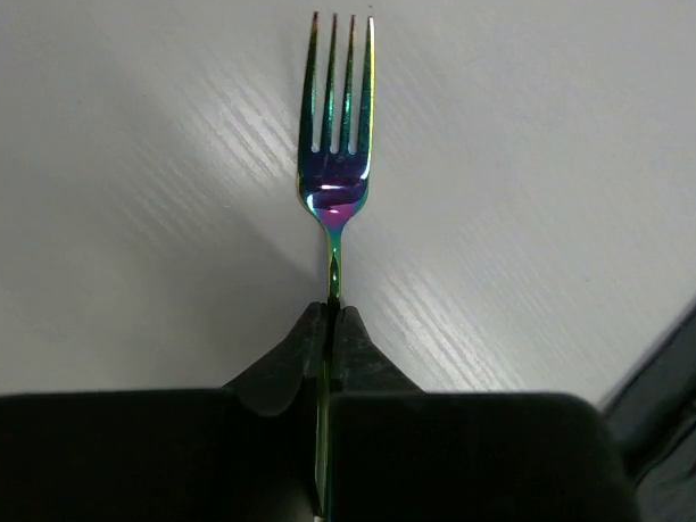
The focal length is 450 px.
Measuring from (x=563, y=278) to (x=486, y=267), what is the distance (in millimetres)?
32

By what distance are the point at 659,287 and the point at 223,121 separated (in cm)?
17.3

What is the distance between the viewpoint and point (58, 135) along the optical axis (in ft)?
0.435

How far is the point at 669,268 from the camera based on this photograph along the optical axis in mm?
171

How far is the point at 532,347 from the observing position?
16.5 centimetres

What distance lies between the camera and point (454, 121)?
5.78 inches

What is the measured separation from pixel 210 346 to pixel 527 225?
0.382 feet

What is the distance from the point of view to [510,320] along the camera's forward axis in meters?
0.162

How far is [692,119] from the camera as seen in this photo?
161 millimetres

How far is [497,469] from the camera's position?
0.101ft

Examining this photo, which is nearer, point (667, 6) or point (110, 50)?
point (110, 50)

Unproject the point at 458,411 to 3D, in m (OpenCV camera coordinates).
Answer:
(0.008, 0.011, 0.034)

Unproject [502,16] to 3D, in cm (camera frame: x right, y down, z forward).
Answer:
(5.1, -8.0, 14.5)

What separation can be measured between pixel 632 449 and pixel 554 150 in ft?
0.398

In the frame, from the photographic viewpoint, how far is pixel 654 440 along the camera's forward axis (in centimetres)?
17.2

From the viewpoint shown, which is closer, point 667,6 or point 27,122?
point 27,122

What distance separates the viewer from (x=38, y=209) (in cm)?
13.4

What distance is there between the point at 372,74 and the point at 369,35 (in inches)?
0.47

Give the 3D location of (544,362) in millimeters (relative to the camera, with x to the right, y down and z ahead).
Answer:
(74, 38, 166)

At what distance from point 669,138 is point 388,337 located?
12.6 centimetres

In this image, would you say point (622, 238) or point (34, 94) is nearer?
point (34, 94)
